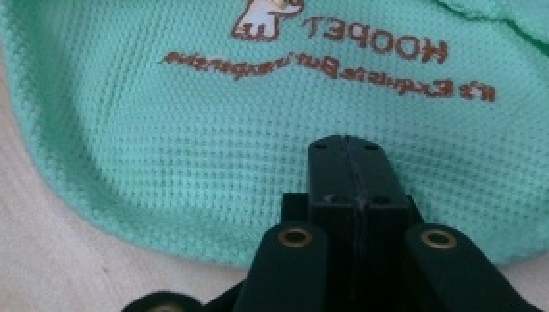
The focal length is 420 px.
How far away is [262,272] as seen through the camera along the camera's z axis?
0.06 meters

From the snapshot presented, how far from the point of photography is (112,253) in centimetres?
11.4

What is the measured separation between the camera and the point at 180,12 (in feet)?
0.41

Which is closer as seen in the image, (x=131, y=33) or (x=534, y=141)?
(x=534, y=141)

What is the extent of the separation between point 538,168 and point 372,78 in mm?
43

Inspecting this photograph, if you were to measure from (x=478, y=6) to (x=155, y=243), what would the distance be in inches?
4.19

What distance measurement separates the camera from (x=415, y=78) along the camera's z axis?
0.338ft

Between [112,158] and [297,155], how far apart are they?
0.04 m

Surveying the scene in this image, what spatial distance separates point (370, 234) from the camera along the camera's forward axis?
73 millimetres

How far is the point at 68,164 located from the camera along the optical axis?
0.10 meters

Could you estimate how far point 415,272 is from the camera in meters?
0.07

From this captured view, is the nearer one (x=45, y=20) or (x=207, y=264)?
(x=207, y=264)

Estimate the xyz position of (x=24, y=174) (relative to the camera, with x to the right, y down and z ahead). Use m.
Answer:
(-0.073, 0.005, 0.127)

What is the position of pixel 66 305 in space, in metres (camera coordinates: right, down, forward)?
(-0.053, 0.038, 0.112)

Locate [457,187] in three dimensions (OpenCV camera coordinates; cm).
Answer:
(4.0, 0.7, 9.0)

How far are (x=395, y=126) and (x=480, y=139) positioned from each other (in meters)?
0.02

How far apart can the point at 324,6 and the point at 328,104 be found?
4.8 cm

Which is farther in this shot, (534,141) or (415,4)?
(415,4)

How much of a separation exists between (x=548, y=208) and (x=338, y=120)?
4.9cm

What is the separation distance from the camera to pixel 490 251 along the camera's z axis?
84 mm

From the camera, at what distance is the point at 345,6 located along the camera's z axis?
13.4 centimetres
